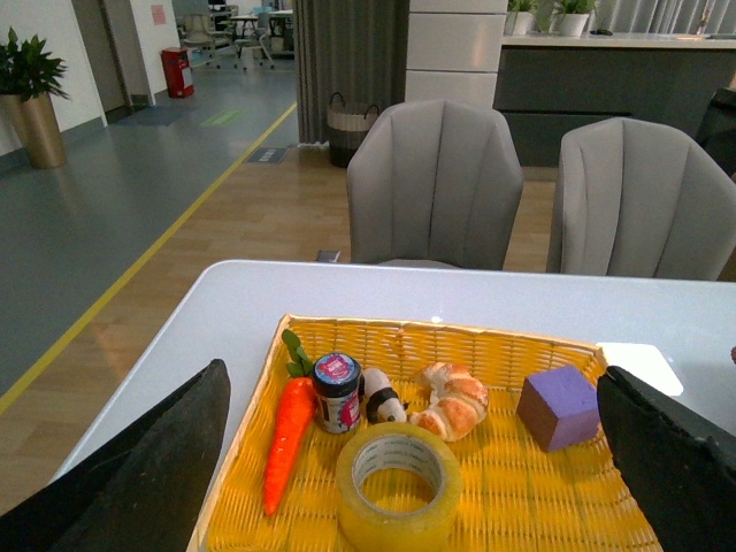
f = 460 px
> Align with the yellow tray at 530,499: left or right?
right
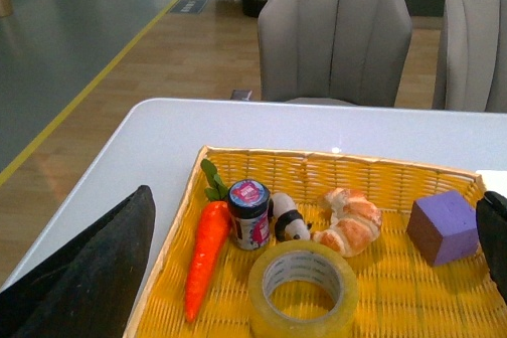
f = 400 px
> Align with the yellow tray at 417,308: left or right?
right
